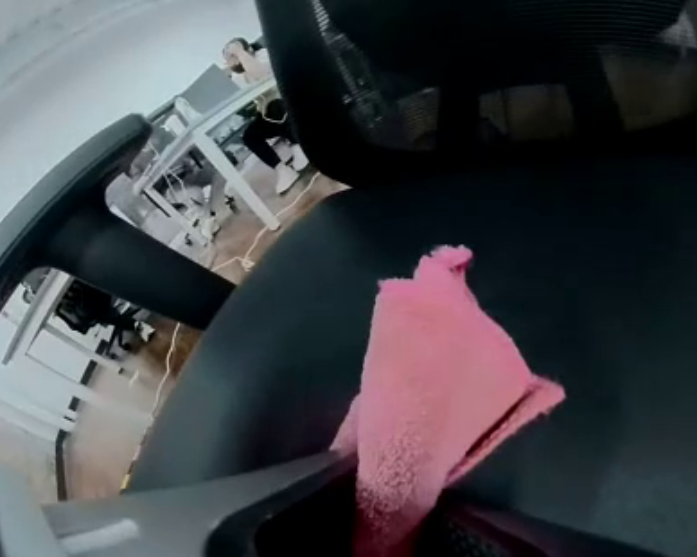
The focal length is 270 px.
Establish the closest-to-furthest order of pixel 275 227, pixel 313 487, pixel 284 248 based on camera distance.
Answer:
1. pixel 313 487
2. pixel 284 248
3. pixel 275 227

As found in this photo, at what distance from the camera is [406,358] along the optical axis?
0.09 metres

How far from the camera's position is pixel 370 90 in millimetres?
227

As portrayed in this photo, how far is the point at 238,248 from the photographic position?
1.86 meters

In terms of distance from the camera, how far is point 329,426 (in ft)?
0.36

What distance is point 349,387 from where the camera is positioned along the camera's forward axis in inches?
4.78

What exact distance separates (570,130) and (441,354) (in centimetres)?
23.1

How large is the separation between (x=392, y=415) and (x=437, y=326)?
0.04 m

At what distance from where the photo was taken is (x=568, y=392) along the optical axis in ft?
0.23

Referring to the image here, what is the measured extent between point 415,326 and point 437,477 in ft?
0.17

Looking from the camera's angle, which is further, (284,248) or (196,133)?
(196,133)

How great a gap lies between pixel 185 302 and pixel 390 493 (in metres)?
0.23

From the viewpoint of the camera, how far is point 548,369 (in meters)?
0.08

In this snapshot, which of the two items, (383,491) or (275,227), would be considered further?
(275,227)

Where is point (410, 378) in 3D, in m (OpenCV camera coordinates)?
(0.020, 0.033, 0.085)

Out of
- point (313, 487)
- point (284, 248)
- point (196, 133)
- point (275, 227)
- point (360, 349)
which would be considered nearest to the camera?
point (313, 487)

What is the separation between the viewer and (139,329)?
187.9 cm

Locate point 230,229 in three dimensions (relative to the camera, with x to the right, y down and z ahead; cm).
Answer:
(-96.7, -41.9, 222.6)

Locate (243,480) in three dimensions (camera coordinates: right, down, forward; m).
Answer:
(-0.031, 0.054, 0.061)

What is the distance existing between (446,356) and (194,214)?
9.524 feet

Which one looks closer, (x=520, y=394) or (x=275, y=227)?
(x=520, y=394)

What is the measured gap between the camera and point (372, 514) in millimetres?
69

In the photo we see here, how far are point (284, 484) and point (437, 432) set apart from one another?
5.0 cm
